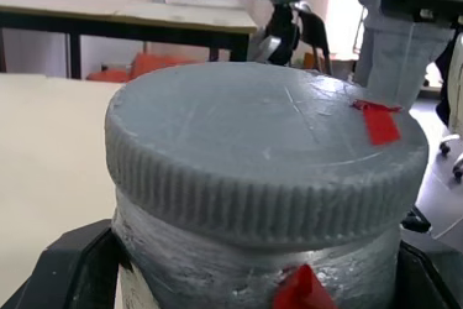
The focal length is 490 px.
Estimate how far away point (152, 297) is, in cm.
7.7
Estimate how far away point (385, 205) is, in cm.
6.5
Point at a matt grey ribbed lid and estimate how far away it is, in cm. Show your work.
Position in the image: (238, 153)
Edges: (106, 136), (421, 175)
Span in pixels = √((421 − 106)² + (175 − 136)²) = 317 px
True span ≈ 4.6 cm
Depth = focal length × true span / span in pixels = 490 × 4.6 / 317 = 7.1 cm
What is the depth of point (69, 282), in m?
0.073
